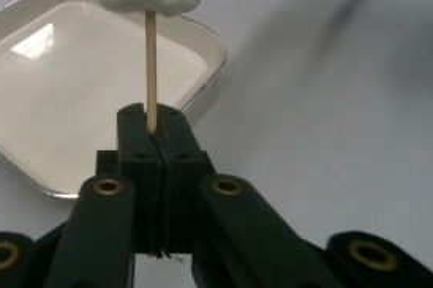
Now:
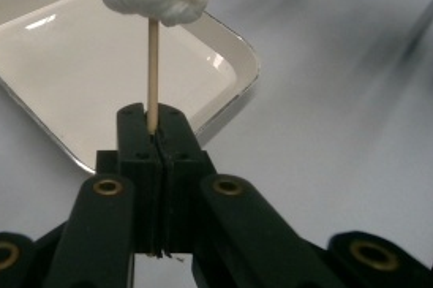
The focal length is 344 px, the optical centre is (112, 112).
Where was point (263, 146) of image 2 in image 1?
[244, 134]
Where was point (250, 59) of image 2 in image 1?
[217, 46]
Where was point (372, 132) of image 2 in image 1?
[365, 96]
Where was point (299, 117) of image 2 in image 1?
[281, 96]
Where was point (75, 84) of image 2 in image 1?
[39, 108]
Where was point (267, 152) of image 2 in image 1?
[250, 140]
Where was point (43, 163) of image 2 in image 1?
[11, 195]
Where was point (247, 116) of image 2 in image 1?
[223, 105]
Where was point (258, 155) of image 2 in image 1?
[239, 145]
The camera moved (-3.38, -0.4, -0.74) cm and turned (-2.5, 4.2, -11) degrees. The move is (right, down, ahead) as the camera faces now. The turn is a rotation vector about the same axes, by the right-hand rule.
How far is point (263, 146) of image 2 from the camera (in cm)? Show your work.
In image 1: (244, 134)
Lens distortion: small
Without the rotation = (244, 134) rotated by (2.5, -4.2, 11) degrees = (211, 140)
Shift in x = 211 − 263 = -52 px
Pixels from centre = 211 − 112 = 99 px
Depth = (focal length × move right − pixels from centre × move ahead) ÷ shift = (344 × (-3.38) − 99 × (-0.74)) ÷ (-52) = (-1162.72 − (-73.26)) ÷ (-52) = -1089.46 ÷ (-52) = 21.0 cm
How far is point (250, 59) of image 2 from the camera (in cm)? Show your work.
In image 1: (217, 46)
Lens distortion: small
Without the rotation = (217, 46) rotated by (2.5, -4.2, 11) degrees = (203, 51)
Shift in x = 203 − 250 = -47 px
Pixels from centre = 203 − 112 = 91 px
Depth = (focal length × move right − pixels from centre × move ahead) ÷ shift = (344 × (-3.38) − 91 × (-0.74)) ÷ (-47) = (-1162.72 − (-67.34)) ÷ (-47) = -1095.38 ÷ (-47) = 23.3 cm
